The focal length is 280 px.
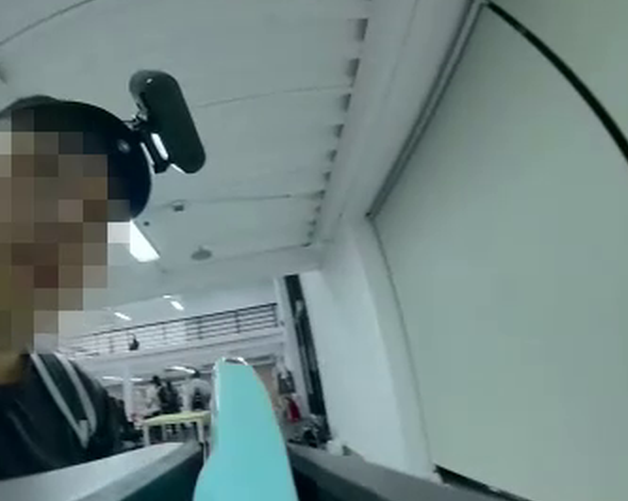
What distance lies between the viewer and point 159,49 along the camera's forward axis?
45.98 inches

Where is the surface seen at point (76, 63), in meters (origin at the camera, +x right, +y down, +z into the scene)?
(-1.052, -0.994, 0.993)

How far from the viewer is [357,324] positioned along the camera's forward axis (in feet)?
8.637

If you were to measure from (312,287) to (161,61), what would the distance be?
3246mm

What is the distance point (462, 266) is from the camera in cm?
158.2

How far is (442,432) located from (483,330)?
2.870 ft

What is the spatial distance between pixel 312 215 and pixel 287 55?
5.414 ft

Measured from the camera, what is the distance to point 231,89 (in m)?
1.536

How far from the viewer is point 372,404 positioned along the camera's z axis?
2400 mm

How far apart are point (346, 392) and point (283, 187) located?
7.630 feet

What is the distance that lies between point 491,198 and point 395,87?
0.729 meters

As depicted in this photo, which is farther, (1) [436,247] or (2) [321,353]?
(2) [321,353]

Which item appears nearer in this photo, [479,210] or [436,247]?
[479,210]

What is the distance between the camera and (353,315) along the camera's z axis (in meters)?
2.710

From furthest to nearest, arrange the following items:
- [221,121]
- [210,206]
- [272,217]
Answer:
[272,217] → [210,206] → [221,121]

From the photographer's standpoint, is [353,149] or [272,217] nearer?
[353,149]

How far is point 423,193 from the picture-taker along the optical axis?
1.835 meters

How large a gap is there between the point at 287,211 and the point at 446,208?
151.5cm

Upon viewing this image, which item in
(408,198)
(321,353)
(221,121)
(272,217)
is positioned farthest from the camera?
(321,353)

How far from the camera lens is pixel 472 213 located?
1.471m

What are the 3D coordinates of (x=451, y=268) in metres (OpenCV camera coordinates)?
(0.802, 0.083, 1.675)

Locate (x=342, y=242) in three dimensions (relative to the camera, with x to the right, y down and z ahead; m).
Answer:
(0.265, -0.081, 2.758)

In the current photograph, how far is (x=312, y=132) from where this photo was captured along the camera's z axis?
6.626 feet
